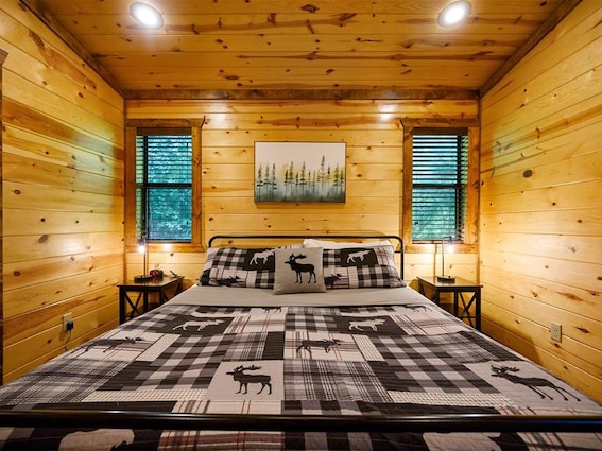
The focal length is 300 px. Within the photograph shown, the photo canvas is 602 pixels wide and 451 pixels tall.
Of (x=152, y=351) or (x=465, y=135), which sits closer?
(x=152, y=351)

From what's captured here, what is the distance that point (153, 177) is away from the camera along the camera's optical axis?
292cm

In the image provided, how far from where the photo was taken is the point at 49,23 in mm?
2045

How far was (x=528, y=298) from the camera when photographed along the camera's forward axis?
7.31ft

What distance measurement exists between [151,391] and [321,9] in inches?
93.0

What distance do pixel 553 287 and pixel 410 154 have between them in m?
1.53

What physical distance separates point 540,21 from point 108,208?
369cm

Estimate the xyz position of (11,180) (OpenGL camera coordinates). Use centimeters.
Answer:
(-171, 26, -179)

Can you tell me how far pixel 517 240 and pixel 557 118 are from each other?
0.90 m

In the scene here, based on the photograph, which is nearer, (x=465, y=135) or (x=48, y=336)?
(x=48, y=336)

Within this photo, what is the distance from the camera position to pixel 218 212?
288cm

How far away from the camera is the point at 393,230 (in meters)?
2.86

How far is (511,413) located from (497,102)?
271 cm

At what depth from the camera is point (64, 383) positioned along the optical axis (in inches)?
35.1

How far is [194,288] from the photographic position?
87.1 inches

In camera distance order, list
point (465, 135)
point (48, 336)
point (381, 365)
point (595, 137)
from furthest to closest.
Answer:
point (465, 135)
point (48, 336)
point (595, 137)
point (381, 365)

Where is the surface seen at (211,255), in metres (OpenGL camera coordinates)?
(-0.72, -0.24, -2.45)

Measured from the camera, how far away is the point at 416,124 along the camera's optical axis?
9.35ft

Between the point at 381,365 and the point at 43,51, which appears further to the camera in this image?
the point at 43,51

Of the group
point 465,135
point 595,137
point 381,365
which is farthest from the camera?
point 465,135

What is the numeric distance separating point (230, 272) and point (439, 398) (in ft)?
5.66

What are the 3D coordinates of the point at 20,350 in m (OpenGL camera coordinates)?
(-1.71, -0.76, -1.85)

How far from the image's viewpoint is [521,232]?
2.31 metres
